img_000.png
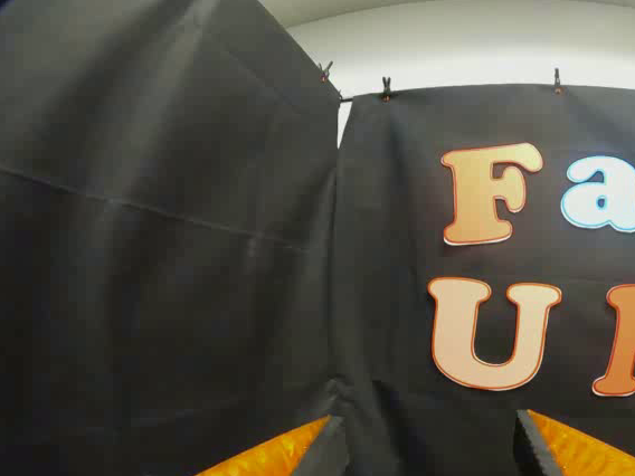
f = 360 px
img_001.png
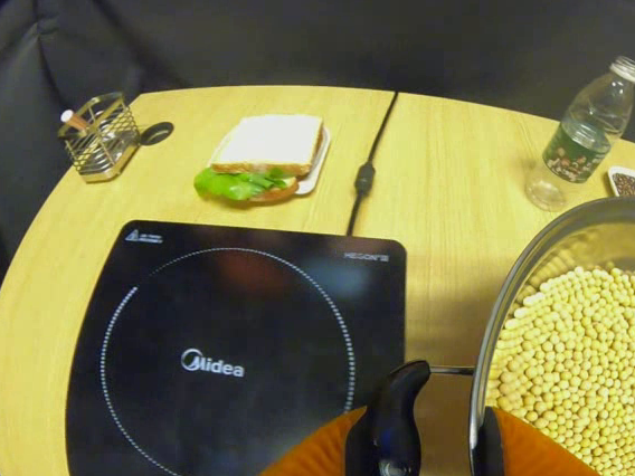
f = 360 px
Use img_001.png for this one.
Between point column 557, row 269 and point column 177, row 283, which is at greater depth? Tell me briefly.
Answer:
The farther one is point column 177, row 283.
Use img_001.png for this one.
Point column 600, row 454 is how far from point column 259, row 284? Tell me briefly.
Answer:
It's about 23.5 centimeters.
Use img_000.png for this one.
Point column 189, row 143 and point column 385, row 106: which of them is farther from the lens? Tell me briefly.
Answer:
I'd go with point column 385, row 106.
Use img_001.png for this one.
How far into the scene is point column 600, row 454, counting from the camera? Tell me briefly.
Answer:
10.4 centimeters or so.
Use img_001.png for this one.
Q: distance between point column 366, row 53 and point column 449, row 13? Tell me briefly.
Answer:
Close to 13.8 centimeters.
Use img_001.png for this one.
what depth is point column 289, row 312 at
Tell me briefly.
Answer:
Point column 289, row 312 sits about 22.2 centimeters away.
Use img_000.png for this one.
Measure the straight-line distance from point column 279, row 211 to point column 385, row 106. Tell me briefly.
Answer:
~58.3 centimeters
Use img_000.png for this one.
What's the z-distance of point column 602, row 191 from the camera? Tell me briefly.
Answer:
Around 63.1 centimeters.
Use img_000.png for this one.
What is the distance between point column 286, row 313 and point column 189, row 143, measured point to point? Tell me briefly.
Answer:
About 47.3 centimeters apart.
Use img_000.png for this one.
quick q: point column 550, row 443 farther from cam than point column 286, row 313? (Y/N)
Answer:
N
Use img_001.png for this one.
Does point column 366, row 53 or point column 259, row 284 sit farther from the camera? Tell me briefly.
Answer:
It's point column 366, row 53.
